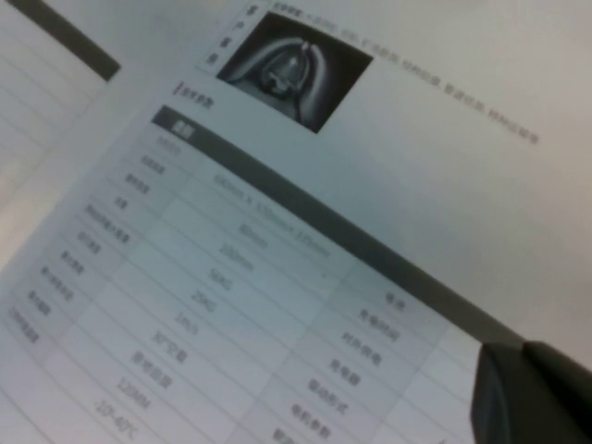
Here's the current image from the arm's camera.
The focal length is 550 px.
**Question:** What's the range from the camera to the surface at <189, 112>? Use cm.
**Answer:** Somewhere near 18.7 cm.

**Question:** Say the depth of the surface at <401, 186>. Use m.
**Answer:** It's about 0.168 m away.

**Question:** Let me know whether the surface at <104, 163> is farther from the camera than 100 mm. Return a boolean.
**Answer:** true

